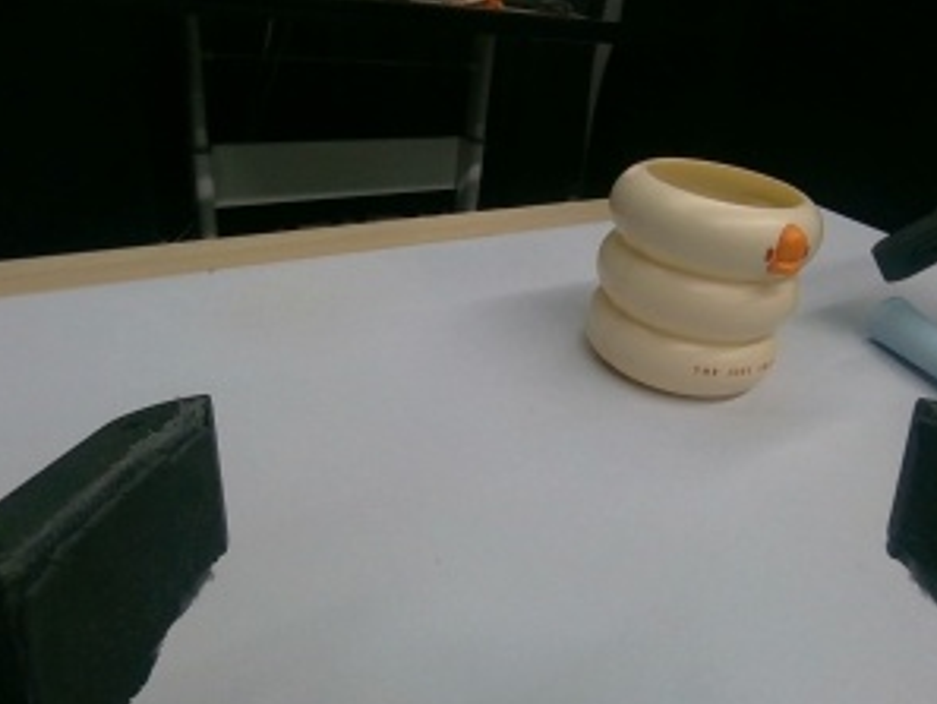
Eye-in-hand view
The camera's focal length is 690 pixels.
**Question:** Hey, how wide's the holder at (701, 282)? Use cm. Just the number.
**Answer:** 9.9

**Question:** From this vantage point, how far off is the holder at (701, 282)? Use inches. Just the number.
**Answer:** 12.4

